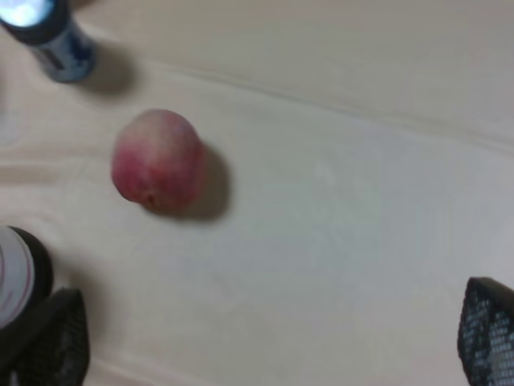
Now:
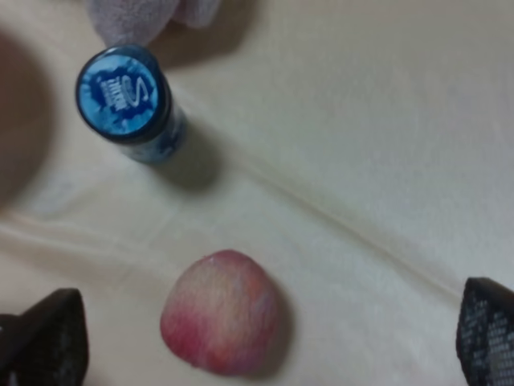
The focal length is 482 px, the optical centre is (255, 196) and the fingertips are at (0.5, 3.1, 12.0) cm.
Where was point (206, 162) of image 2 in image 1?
[121, 71]
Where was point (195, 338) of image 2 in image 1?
[134, 161]
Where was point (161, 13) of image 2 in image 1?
out of view
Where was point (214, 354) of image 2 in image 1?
[152, 167]
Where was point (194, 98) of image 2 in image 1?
[100, 28]
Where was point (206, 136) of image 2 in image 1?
[116, 52]
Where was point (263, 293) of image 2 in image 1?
[179, 122]
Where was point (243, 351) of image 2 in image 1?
[176, 163]
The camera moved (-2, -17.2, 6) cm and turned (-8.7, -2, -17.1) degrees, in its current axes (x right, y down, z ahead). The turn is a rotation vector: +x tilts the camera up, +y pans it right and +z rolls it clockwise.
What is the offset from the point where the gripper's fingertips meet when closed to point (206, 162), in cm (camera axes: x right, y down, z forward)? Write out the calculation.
Same point in image 1: (121, 71)
Lens distortion: small
Without the rotation = (121, 71) rotated by (8.7, 2, 17.1) degrees = (187, -43)
Disparity in y = -43 - 162 = -205 px
Pixels from centre = -43 - 196 = -239 px
Depth = (focal length * move down - pixels from centre * move ahead) / disparity = (482 * (-17.2) - (-239) * 6) / (-205) = (-8290.4 - (-1434)) / (-205) = -6856.4 / (-205) = 33.4 cm
Right of the camera = (x - centre x) * depth / focal length = (206 - 255) * 33.4 / 482 = -3.4 cm
Down from the camera = (y - centre y) * depth / focal length = (162 - 196) * 33.4 / 482 = -2.4 cm
Offset = (right, down, depth) - fingertips = (-3.4, -2.4, 33.4) - (0.5, 3.1, 12.0) = (-3.9, -5.5, 21.4) cm
Between the fingers? no
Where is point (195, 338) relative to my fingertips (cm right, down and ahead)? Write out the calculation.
Same point in image 1: (134, 161)
Lens distortion: small
Without the rotation = (134, 161) rotated by (8.7, 2, 17.1) degrees = (175, 55)
Disparity in y = 55 - 338 = -283 px
Pixels from centre = 55 - 196 = -141 px
Depth = (focal length * move down - pixels from centre * move ahead) / disparity = (482 * (-17.2) - (-141) * 6) / (-283) = (-8290.4 - (-846)) / (-283) = -7444.4 / (-283) = 26.3 cm
Right of the camera = (x - centre x) * depth / focal length = (195 - 255) * 26.3 / 482 = -3.3 cm
Down from the camera = (y - centre y) * depth / focal length = (338 - 196) * 26.3 / 482 = 7.7 cm
Offset = (right, down, depth) - fingertips = (-3.3, 7.7, 26.3) - (0.5, 3.1, 12.0) = (-3.8, 4.6, 14.3) cm
Between the fingers? no
